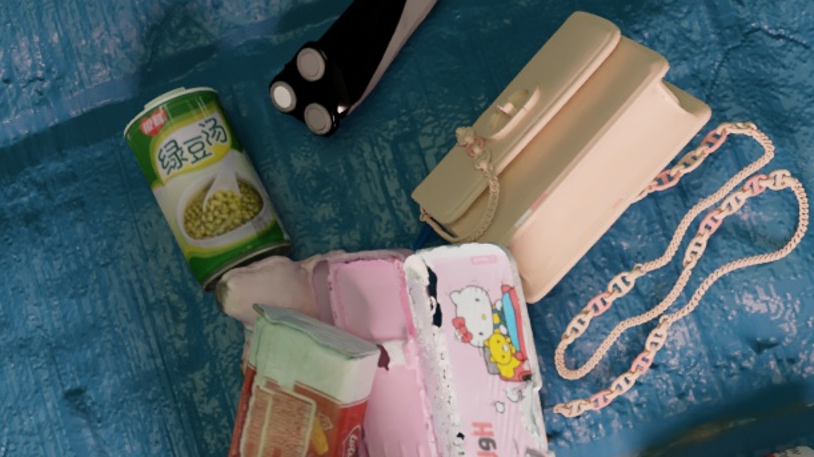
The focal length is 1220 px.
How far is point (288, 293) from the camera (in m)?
0.753
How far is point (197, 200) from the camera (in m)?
0.762
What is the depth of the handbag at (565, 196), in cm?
75.5
